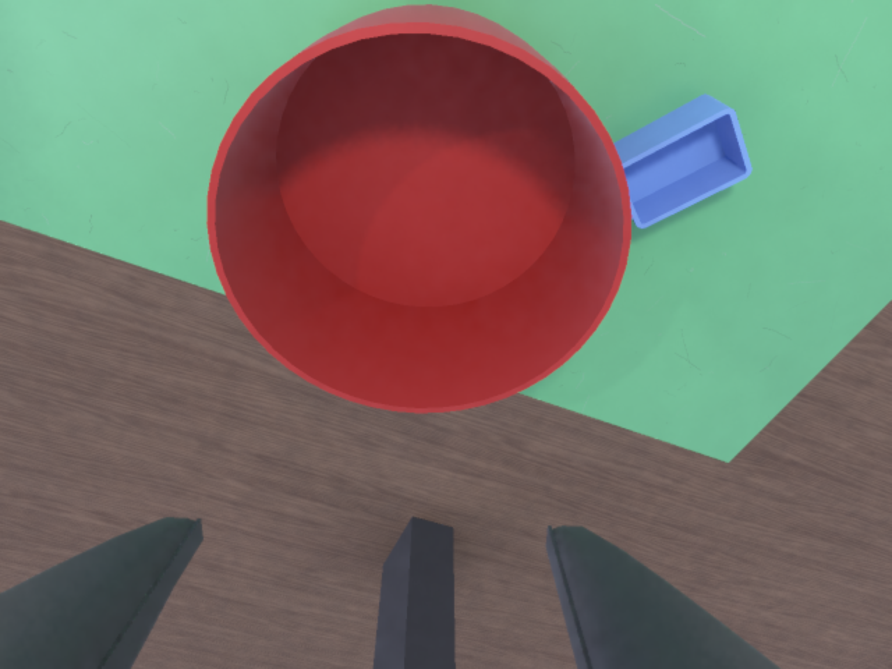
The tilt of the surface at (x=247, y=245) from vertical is 1 degree.
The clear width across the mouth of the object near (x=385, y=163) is 226 mm.
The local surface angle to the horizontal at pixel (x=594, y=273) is 89 degrees.
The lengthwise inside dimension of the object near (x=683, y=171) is 75 mm.
